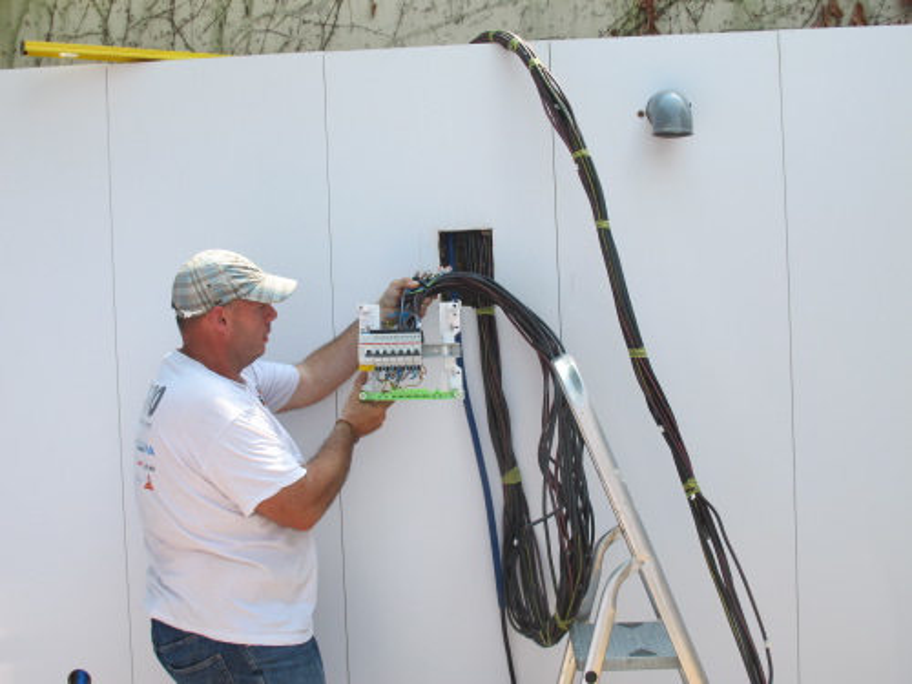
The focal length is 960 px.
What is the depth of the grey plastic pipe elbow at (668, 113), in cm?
263.9
